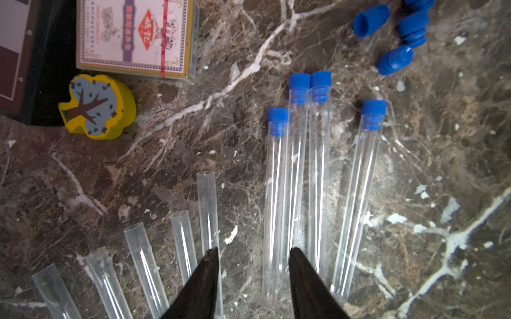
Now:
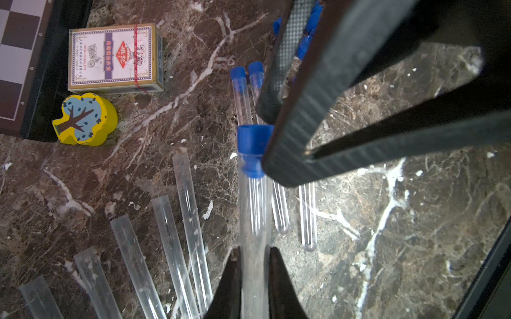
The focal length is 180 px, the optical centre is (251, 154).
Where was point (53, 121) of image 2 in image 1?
[60, 105]
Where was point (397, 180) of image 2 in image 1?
[458, 247]
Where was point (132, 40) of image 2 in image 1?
[161, 11]
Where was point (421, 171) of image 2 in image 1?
[491, 243]
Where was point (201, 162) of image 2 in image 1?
[230, 181]
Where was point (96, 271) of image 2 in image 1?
[107, 270]
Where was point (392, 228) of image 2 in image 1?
[434, 295]
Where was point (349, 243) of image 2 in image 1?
[381, 299]
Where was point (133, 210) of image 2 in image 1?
[149, 218]
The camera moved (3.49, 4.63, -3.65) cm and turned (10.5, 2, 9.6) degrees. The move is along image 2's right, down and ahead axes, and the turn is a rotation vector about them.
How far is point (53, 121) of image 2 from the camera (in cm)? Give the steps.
Match in image 1: (60, 105)
Lens distortion: small
Corrected for the turn = (60, 105) rotated by (-10.5, -2, -9.6) degrees = (47, 171)
Parallax in y = 171 - 121 = 50 px
Pixels from centre = 171 - 154 = 17 px
Depth = (focal length * move down - pixels from centre * move ahead) / parallax = (180 * 4.63 - 17 * (-3.65)) / 50 = (833.4 - (-62.05)) / 50 = 895.45 / 50 = 17.9 cm
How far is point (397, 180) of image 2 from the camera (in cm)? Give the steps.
Match in image 1: (458, 247)
Lens distortion: small, but non-square pixels can throw off triangulation
Depth by eye ~ 18.1 cm
